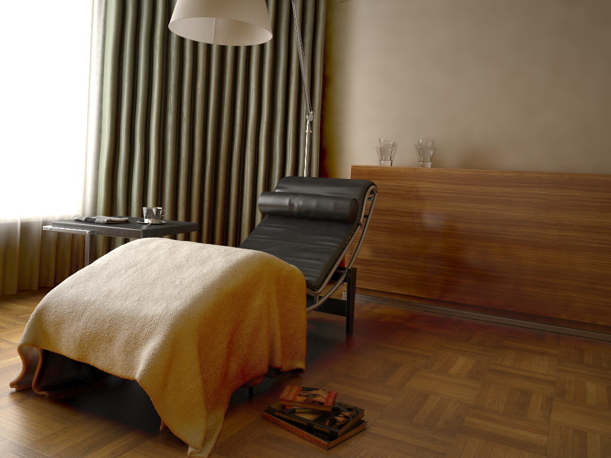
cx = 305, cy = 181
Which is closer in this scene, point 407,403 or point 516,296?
point 407,403

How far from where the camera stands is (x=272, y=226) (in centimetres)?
291

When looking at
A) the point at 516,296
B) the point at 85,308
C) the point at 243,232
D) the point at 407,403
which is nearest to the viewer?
the point at 85,308

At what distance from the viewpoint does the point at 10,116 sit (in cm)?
294

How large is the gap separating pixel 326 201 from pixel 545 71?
5.79 feet

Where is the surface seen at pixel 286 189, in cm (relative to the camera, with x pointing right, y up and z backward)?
(-11, -5, -307)

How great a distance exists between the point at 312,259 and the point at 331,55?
2047 millimetres

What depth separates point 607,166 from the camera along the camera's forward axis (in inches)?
127

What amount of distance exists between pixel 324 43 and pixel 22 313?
9.09 feet

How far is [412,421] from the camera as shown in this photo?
176 centimetres

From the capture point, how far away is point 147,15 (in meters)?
3.49

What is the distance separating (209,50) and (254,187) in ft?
3.36

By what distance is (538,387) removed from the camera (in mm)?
2127

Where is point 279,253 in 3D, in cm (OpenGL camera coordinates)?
(-13, -37, -268)

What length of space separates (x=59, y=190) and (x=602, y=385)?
3080mm

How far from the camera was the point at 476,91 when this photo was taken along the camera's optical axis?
3592 millimetres

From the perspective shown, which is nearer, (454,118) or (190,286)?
(190,286)

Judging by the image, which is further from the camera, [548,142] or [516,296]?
[548,142]

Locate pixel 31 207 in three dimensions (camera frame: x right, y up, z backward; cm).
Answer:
(-163, -16, -313)

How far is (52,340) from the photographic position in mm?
1718

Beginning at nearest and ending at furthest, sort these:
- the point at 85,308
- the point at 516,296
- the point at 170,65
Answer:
the point at 85,308 → the point at 516,296 → the point at 170,65

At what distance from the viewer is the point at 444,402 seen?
193 cm

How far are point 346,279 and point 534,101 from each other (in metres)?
1.79
